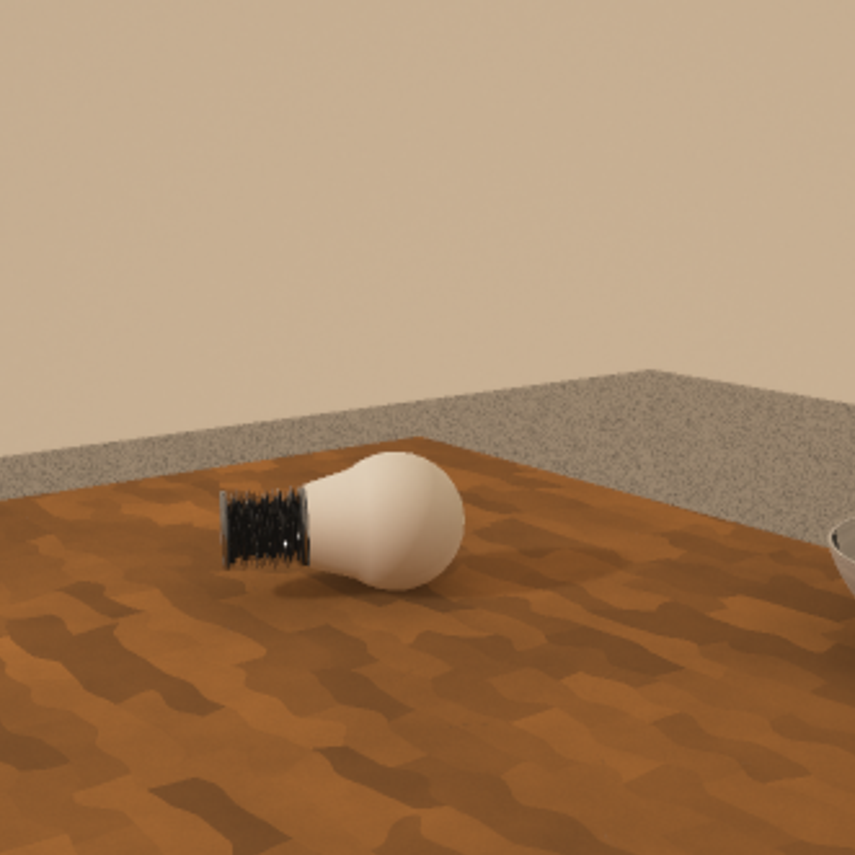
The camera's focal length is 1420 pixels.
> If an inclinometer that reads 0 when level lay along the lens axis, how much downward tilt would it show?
11 deg
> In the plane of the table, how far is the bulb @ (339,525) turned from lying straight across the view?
9 deg
